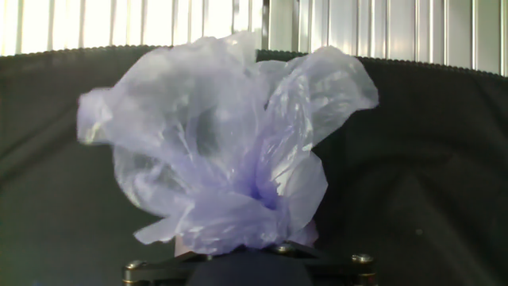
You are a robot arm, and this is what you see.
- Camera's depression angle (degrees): 87 deg
